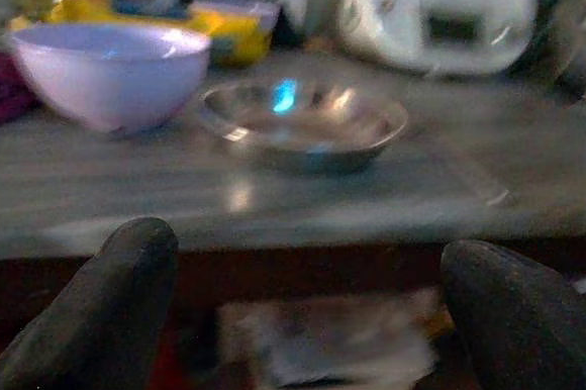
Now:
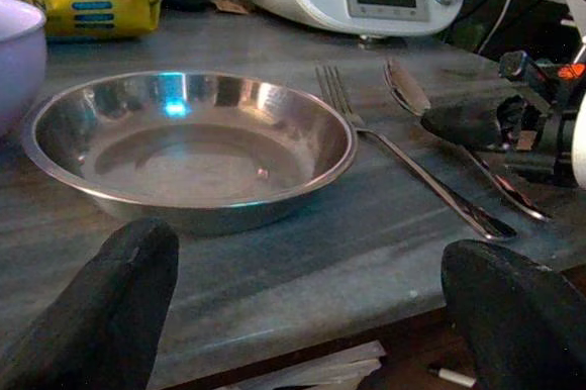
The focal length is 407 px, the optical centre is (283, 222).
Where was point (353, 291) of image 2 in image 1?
[389, 213]
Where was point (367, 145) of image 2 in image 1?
[416, 142]
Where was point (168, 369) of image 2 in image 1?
[274, 232]
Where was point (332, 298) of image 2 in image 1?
[376, 214]
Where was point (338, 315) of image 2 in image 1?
[378, 224]
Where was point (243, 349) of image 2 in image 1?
[318, 230]
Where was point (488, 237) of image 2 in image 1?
[494, 199]
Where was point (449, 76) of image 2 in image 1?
[501, 105]
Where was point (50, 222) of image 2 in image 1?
[204, 160]
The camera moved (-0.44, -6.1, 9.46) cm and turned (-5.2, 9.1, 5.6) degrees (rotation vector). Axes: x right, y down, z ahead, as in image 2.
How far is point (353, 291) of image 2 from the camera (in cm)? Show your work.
Match in image 1: (389, 213)
Lens distortion: small
With the camera's turn undone = (389, 213) rotated by (5.2, -9.1, -5.6) degrees = (320, 170)
Parallax in y = 170 − 291 = -121 px
Pixels from centre = 170 − 222 = -52 px
Depth = (focal length × move down − pixels from centre × move ahead) ÷ parallax = (407 × (-6.1) − (-52) × 9.46) ÷ (-121) = (-2482.7 − (-491.92)) ÷ (-121) = -1990.78 ÷ (-121) = 16.5 cm
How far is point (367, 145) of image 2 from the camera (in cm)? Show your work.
Match in image 1: (416, 142)
Lens distortion: small
With the camera's turn undone = (416, 142) rotated by (5.2, -9.1, -5.6) degrees = (340, 97)
Parallax in y = 97 − 145 = -48 px
Pixels from centre = 97 − 222 = -125 px
Depth = (focal length × move down − pixels from centre × move ahead) ÷ parallax = (407 × (-6.1) − (-125) × 9.46) ÷ (-48) = (-2482.7 − (-1182.5)) ÷ (-48) = -1300.2 ÷ (-48) = 27.1 cm
